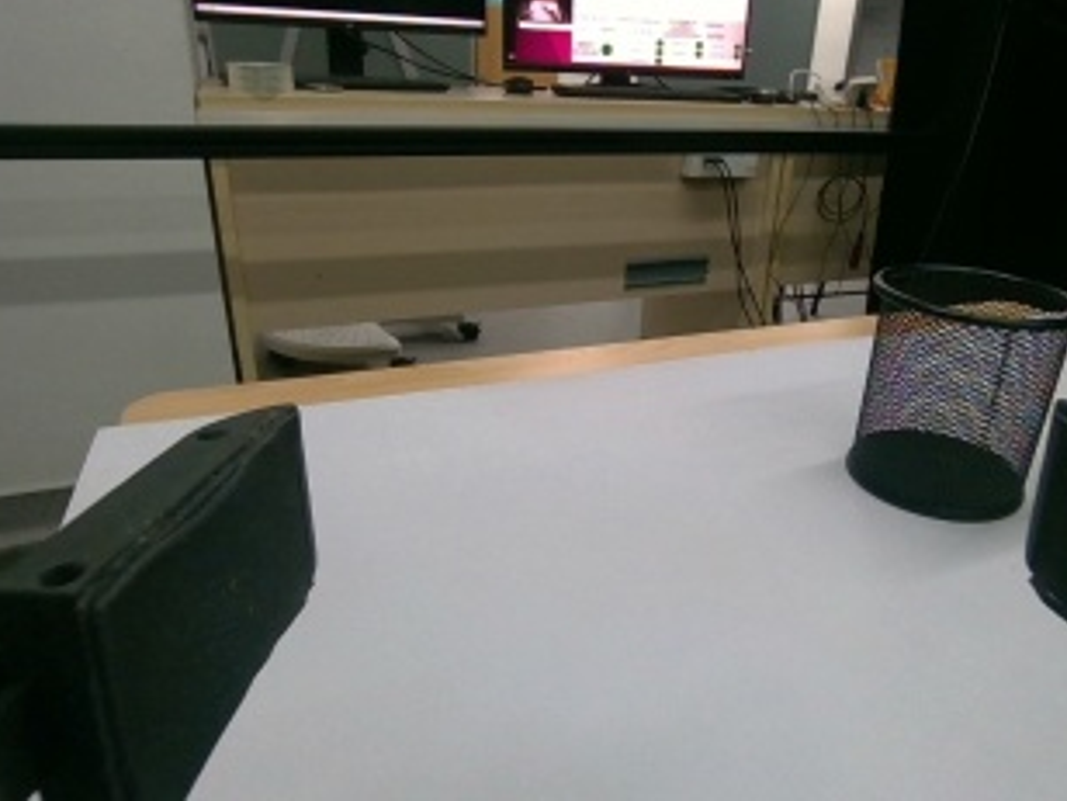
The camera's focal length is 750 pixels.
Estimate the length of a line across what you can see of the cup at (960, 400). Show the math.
Actual size ~ 12.5 cm
Endpoints: (937, 518), (986, 273)
Size in the image = sqrt((986 - 937)**2 + (518 - 273)**2) = 250 px
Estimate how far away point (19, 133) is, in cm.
89.3
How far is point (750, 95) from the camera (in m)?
1.730
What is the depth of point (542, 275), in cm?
158.4
